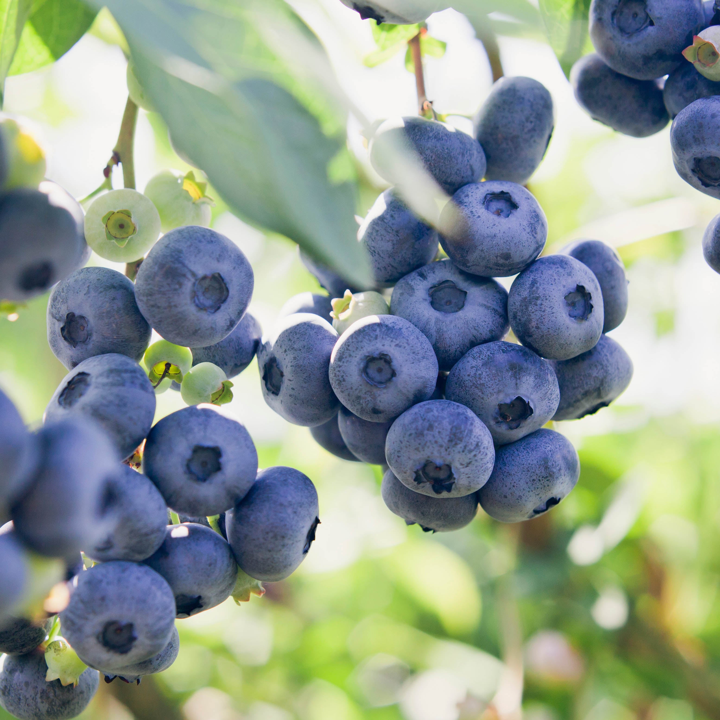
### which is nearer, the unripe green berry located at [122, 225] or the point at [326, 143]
the point at [326, 143]

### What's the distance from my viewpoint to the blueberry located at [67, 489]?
about 3.9 inches

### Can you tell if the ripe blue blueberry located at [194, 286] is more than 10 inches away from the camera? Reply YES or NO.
NO

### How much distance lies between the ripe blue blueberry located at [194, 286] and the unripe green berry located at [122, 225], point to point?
about 0.7 inches

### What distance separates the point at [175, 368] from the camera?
about 5.7 inches

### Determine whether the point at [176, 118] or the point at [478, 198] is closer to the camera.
the point at [176, 118]

